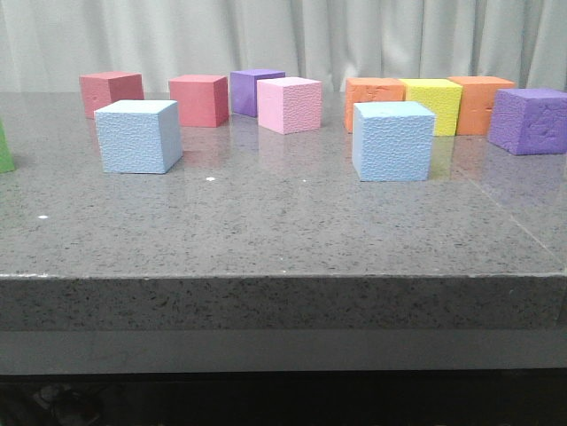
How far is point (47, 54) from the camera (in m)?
0.815
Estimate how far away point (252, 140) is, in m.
0.660
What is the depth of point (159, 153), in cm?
40.5
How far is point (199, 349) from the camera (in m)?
0.298
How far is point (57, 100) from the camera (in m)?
0.849
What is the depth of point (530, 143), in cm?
45.3
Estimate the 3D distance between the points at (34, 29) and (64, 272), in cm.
73.0
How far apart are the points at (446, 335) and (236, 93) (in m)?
0.480
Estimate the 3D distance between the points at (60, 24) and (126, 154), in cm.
54.3
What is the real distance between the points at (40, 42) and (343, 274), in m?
0.811
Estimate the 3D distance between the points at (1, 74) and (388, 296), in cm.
89.9
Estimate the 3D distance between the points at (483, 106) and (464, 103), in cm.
2.2
